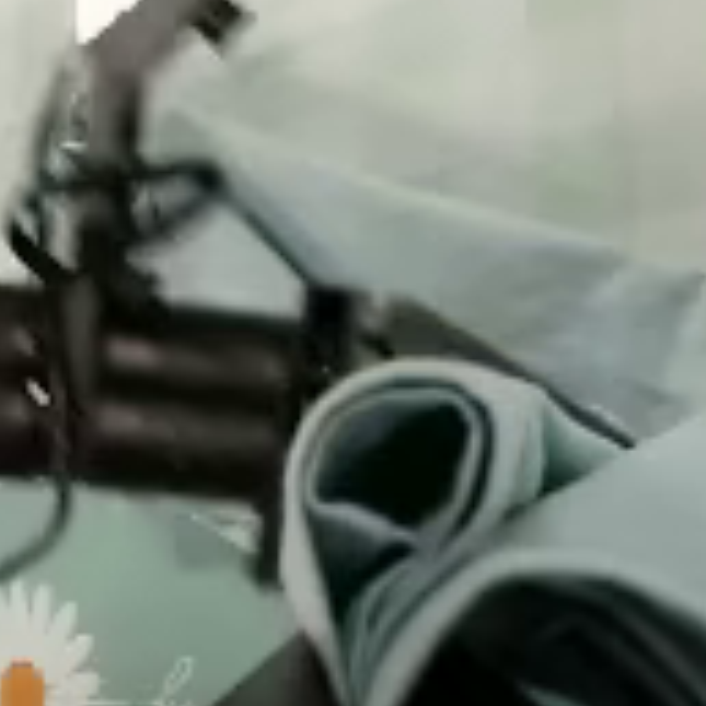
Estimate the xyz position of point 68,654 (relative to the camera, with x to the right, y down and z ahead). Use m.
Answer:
(-0.140, 0.148, 0.611)

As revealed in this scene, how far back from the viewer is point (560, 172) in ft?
1.524

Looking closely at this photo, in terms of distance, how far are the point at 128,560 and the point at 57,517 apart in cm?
5.6

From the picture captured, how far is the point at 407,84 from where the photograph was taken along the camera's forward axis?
0.515 meters

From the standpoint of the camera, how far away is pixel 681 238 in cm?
43.2

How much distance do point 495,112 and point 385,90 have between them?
5.7 centimetres

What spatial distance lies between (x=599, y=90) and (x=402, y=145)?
8.8 cm

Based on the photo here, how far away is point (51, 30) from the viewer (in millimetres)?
670

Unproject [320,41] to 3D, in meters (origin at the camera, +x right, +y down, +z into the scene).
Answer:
(-0.014, -0.135, 0.547)

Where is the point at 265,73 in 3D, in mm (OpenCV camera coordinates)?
(-39, -125, 565)

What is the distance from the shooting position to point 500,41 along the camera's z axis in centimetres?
48.9

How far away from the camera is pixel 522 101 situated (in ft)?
1.571

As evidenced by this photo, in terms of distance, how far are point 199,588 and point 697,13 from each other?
0.317 meters

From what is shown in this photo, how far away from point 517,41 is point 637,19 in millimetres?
50

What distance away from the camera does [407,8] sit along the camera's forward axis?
51.9 centimetres

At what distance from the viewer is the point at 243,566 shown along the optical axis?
0.546 meters

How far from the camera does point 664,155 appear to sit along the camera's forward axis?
0.439m
